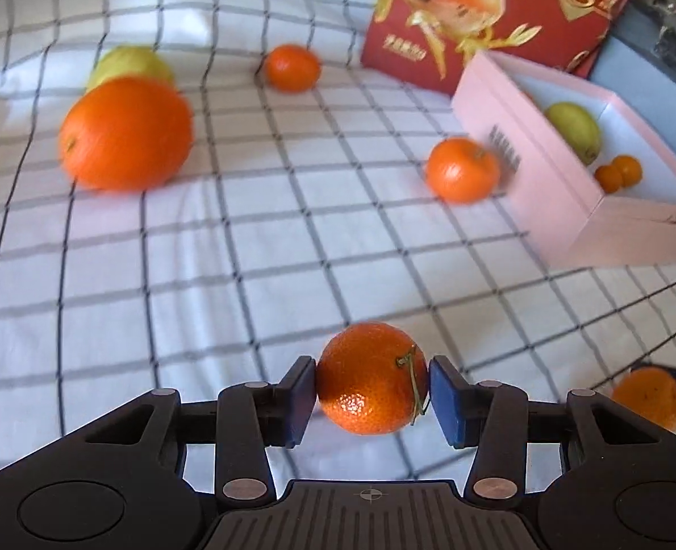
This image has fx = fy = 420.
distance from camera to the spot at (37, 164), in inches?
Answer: 9.0 in
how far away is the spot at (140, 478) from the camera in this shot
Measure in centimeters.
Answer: 6.1 cm
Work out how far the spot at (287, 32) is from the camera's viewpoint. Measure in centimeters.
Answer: 32.8 cm
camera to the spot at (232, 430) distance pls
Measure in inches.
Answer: 3.2 in
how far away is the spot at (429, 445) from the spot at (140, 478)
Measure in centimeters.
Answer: 14.0 cm
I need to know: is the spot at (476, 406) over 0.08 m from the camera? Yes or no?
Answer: yes
